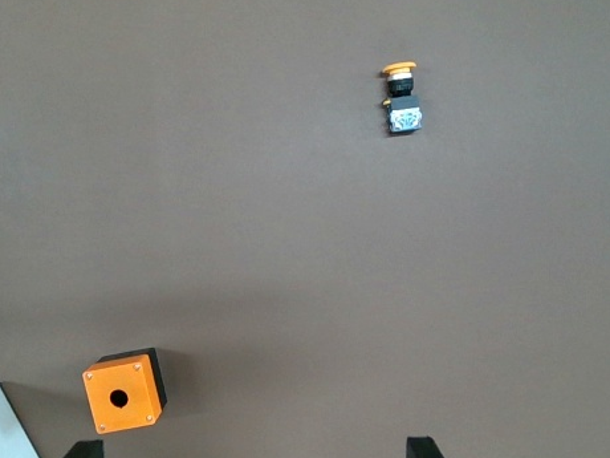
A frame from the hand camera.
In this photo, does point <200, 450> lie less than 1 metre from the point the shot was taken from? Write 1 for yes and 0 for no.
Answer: 1
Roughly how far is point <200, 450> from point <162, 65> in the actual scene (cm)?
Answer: roughly 49.0 centimetres
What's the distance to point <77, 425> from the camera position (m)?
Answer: roughly 0.647 metres
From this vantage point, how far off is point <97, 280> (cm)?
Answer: roughly 63.7 centimetres
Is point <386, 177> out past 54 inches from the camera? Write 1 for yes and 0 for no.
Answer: 0
